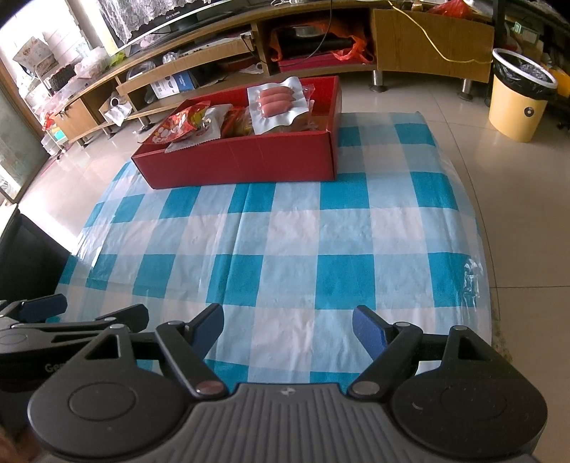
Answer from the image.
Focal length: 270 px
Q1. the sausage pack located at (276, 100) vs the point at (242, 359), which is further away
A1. the sausage pack located at (276, 100)

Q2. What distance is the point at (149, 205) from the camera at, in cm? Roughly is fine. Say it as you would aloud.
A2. thirty-six centimetres

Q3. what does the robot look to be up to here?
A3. It seems to be picking or packing food packets at a red box on a table, though no packet is being moved yet.

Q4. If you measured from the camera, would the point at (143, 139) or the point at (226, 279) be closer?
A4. the point at (226, 279)

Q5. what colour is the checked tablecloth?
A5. The tablecloth is blue and white.

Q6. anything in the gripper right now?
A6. Nothing, it's open and empty.

